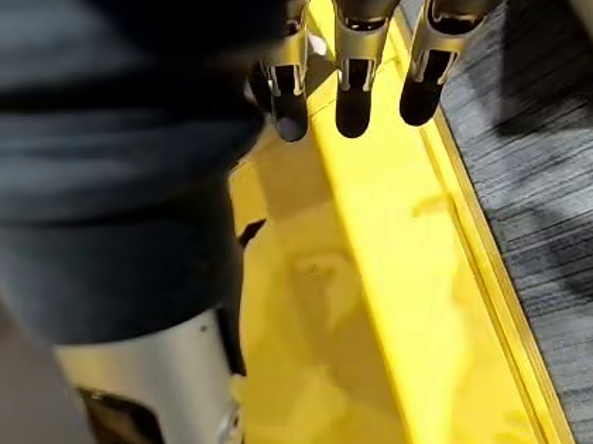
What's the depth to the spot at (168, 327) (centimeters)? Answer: 6.3 cm.
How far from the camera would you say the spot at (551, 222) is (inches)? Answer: 21.6 in.
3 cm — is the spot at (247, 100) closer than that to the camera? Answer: No.
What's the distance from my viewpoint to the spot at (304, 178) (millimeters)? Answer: 488 mm.
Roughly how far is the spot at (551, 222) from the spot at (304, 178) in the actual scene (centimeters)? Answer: 33.8 cm.
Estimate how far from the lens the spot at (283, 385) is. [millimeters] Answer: 501 mm.
